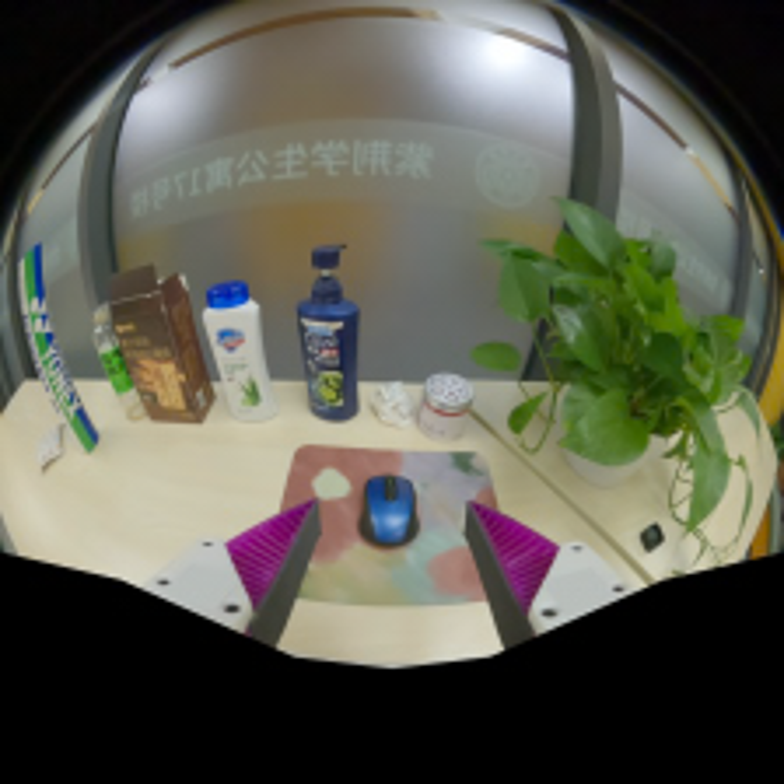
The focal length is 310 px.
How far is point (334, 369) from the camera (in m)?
0.38
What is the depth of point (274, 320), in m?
0.55
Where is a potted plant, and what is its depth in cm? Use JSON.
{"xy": [631, 365], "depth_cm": 25.4}
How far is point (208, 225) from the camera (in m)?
0.41
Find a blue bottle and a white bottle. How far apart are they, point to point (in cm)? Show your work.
Blue bottle: at (327, 323), depth ~ 34.5 cm
White bottle: at (232, 320), depth ~ 32.7 cm
Gap in the image plane ~ 11.7 cm
Depth gap = 34.5 - 32.7 = 1.8 cm
Total distance = sqrt(gap in the image plane**2 + depth gap**2) = sqrt(11.7**2 + 1.8**2) = 11.8 cm
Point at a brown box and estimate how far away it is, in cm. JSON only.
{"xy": [152, 323], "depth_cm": 29.7}
